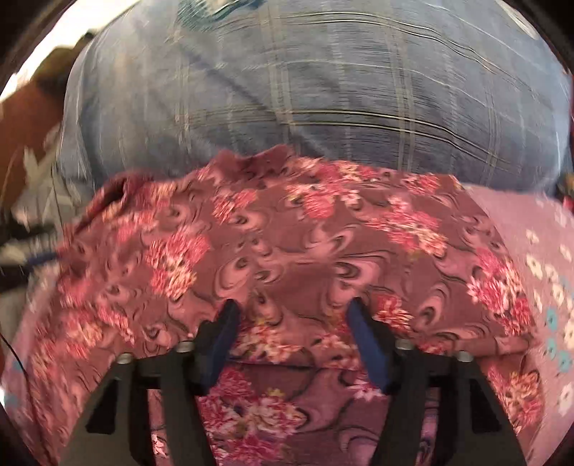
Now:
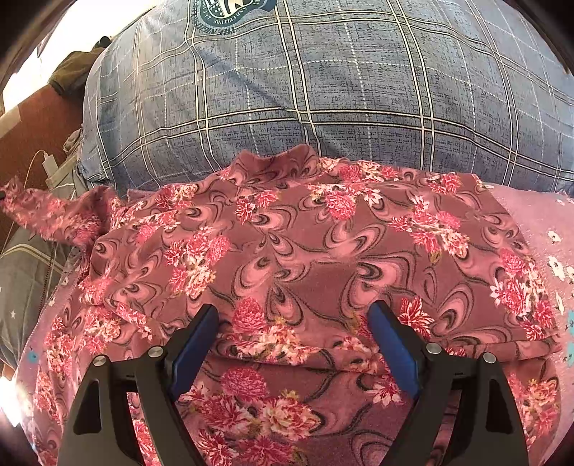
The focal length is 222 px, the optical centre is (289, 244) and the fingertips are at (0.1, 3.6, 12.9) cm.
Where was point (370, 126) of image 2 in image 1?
[349, 127]
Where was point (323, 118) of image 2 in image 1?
[302, 118]
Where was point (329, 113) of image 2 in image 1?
[308, 113]
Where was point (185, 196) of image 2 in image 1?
[164, 195]
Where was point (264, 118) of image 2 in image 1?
[243, 118]
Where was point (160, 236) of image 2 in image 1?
[139, 236]
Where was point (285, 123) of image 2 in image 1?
[264, 122]
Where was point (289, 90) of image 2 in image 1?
[270, 90]
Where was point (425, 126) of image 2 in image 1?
[405, 127]
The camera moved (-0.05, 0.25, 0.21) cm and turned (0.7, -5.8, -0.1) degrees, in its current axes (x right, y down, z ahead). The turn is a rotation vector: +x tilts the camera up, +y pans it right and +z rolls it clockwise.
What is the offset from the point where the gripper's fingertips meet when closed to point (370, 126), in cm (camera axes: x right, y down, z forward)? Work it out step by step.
Match in image 1: (349, 127)
Lens distortion: too large to triangulate
Depth ≈ 23.7 cm
Right of the camera ≈ 10.1 cm
Down from the camera ≈ -14.9 cm
Offset = (right, down, depth) - fingertips = (10.1, -14.9, 23.7) - (0.1, 3.6, 12.9) = (10.0, -18.5, 10.8) cm
Between the fingers? no
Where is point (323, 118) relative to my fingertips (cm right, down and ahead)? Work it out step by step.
Match in image 1: (302, 118)
Lens distortion: too large to triangulate
Depth ≈ 24.6 cm
Right of the camera ≈ 4.3 cm
Down from the camera ≈ -16.1 cm
Offset = (right, down, depth) - fingertips = (4.3, -16.1, 24.6) - (0.1, 3.6, 12.9) = (4.2, -19.7, 11.7) cm
Between the fingers? no
